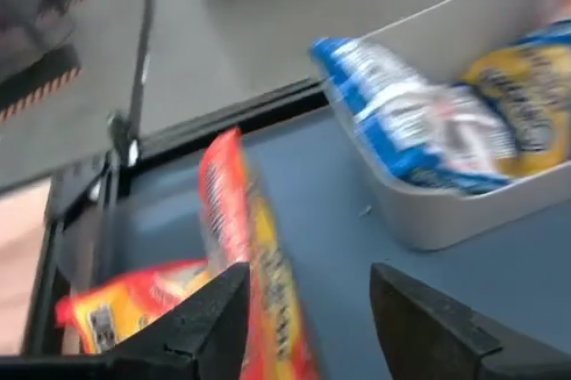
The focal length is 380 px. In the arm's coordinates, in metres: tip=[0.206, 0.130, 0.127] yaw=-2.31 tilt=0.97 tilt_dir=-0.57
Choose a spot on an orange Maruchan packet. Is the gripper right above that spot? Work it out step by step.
Orange Maruchan packet: pixel (112, 312)
Going straight down, the gripper lands at: (350, 376)
Error right in the picture ≈ -0.130 m
Error up in the picture ≈ 0.029 m
Picture right, in the arm's axes = (cos(yaw), sin(yaw)) = (cos(-2.31), sin(-2.31)) = (-0.674, -0.739)
Picture up, in the arm's axes = (-sin(yaw), cos(yaw)) = (0.739, -0.674)
Move = error right × picture right + error up × picture up = -0.130 × (-0.674, -0.739) + 0.029 × (0.739, -0.674) = (0.109, 0.077) m
New position = tip + move = (0.206, 0.130) + (0.109, 0.077) = (0.315, 0.207) m
Length of the move = √(0.109² + 0.077²) = 0.133 m
Lined up (within 0.02 m)? 0.133 ≥ 0.02, so no
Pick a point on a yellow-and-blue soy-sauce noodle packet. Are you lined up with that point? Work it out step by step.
Yellow-and-blue soy-sauce noodle packet: pixel (535, 77)
Going straight down, the gripper lands at: (350, 376)
Error right in the picture ≈ 0.143 m
Error up in the picture ≈ 0.167 m
Picture right, in the arm's axes = (cos(yaw), sin(yaw)) = (cos(-2.31), sin(-2.31)) = (-0.674, -0.739)
Picture up, in the arm's axes = (-sin(yaw), cos(yaw)) = (0.739, -0.674)
Move = error right × picture right + error up × picture up = 0.143 × (-0.674, -0.739) + 0.167 × (0.739, -0.674) = (0.027, -0.218) m
New position = tip + move = (0.206, 0.130) + (0.027, -0.218) = (0.233, -0.088) m
Length of the move = √(0.027² + (-0.218)²) = 0.220 m
Lined up (within 0.02 m)? 0.220 ≥ 0.02, so no
